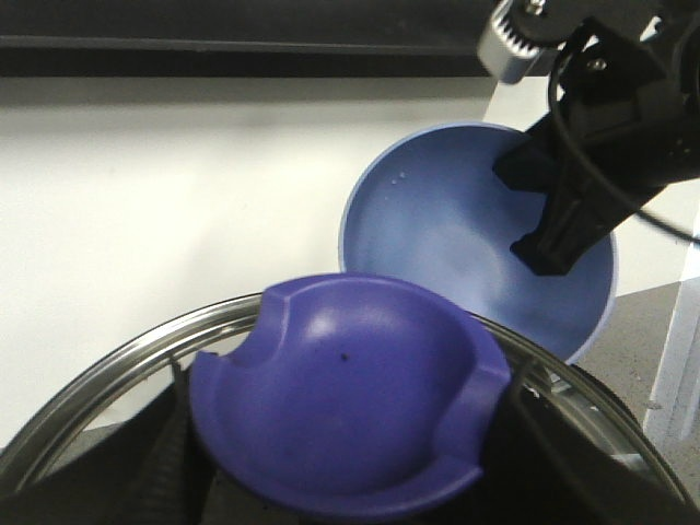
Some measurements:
Can you tell how far the purple knob near (339, 421) is from the camera (m)? Leave out the unit.
=> 0.104
Tell me the sideways distance I'd have to cover to line up with the purple knob near (339, 421). In m, please. Leave out the unit. Positive means right.
=> -0.002
